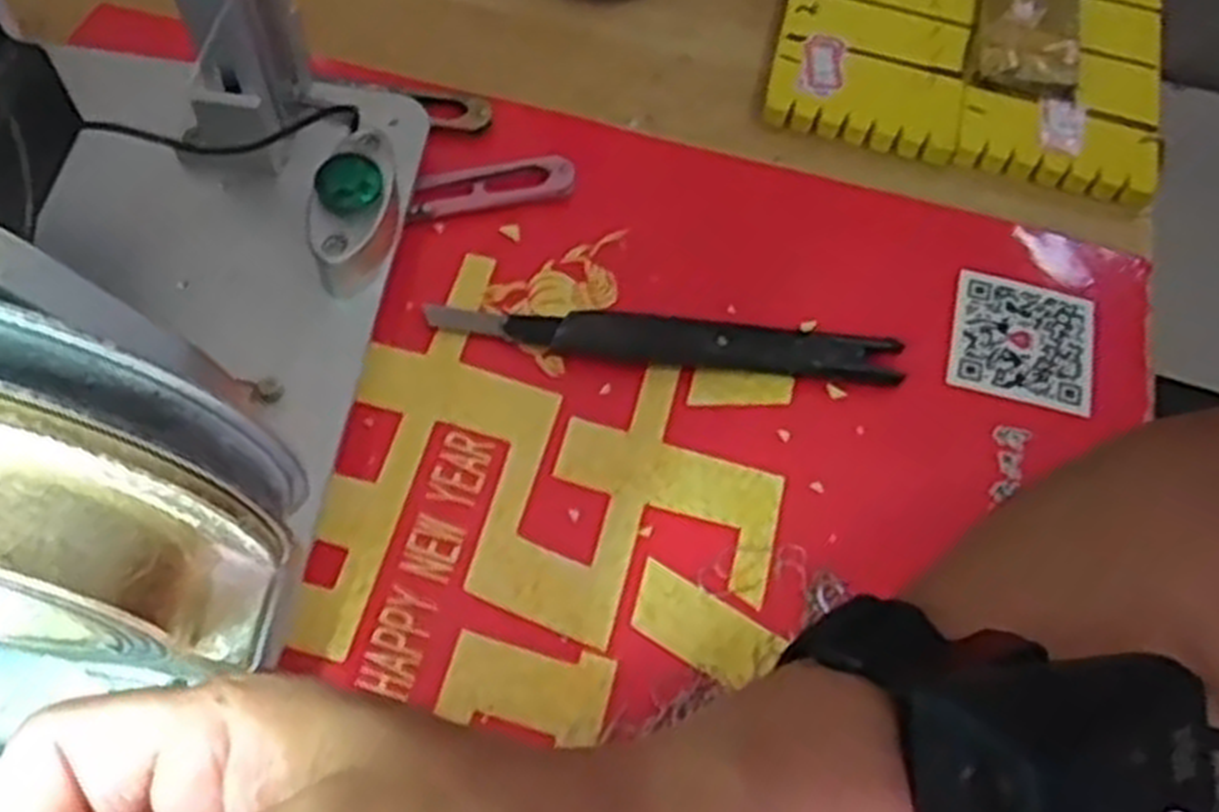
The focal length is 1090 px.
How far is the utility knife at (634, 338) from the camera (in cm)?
40.0
